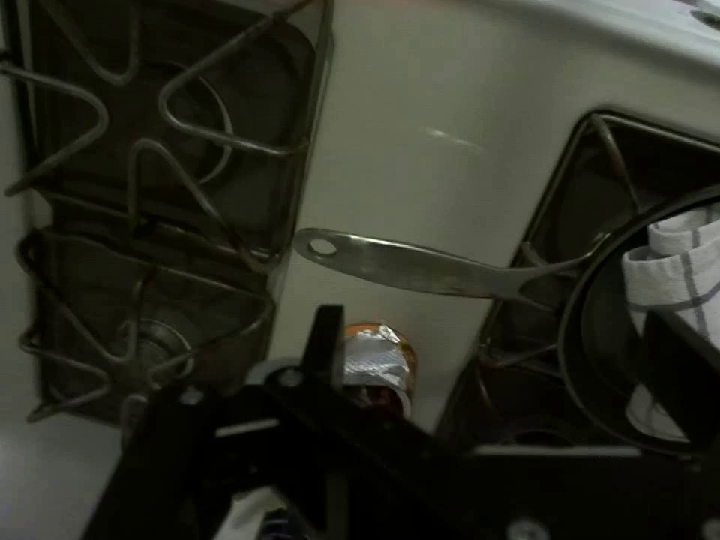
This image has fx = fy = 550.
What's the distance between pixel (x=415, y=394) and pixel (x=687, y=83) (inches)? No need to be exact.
13 in
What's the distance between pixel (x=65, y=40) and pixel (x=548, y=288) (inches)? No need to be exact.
15 in
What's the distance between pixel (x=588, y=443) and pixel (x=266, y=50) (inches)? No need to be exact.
16 in
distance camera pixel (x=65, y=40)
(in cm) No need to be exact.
40 cm
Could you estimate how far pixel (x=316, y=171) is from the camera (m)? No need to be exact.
0.41 m
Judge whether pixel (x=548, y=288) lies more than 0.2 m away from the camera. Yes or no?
yes
